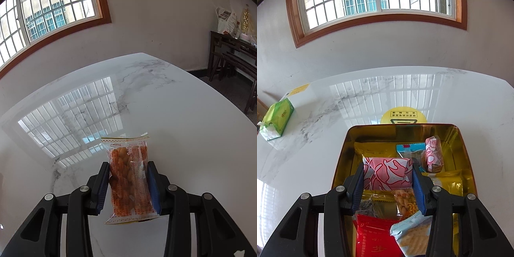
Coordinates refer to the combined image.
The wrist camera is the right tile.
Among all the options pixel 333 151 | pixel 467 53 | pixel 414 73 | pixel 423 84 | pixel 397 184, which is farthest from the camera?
pixel 467 53

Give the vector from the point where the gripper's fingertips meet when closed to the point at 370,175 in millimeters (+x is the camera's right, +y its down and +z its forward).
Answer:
(-15, 0, -30)

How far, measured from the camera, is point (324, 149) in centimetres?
23.0

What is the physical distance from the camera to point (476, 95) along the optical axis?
12.13 inches

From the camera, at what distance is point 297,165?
20.6 cm

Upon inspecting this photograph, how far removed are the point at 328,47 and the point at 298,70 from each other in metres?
0.391

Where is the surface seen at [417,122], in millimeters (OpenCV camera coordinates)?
(69, -13, 251)

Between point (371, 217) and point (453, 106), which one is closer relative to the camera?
point (371, 217)

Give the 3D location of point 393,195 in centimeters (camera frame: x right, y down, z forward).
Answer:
(1.1, 9.5, 15.4)

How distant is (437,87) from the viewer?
339 millimetres

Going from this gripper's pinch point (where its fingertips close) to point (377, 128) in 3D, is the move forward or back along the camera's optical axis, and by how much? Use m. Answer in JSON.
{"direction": "forward", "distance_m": 0.063}

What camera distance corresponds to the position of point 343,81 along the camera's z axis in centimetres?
42.4

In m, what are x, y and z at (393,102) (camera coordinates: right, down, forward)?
(0.021, -0.065, 0.303)

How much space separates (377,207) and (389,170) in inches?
3.68

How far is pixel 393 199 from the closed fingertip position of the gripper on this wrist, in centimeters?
6.6

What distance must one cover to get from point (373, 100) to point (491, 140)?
0.312 metres

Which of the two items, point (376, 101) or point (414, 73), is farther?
point (414, 73)

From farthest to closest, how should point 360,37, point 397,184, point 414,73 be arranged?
point 360,37
point 414,73
point 397,184

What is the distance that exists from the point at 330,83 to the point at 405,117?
0.354 meters

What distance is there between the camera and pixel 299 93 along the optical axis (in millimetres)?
443

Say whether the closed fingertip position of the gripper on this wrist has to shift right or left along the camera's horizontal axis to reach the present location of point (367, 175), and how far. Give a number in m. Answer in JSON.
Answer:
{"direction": "left", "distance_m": 0.018}

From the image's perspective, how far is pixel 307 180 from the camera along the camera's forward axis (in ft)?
0.604

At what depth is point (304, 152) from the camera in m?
0.228

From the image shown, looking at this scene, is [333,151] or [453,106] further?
[453,106]

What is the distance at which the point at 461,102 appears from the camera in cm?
28.6

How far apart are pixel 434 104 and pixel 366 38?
0.868 meters

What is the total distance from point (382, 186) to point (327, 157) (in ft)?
0.537
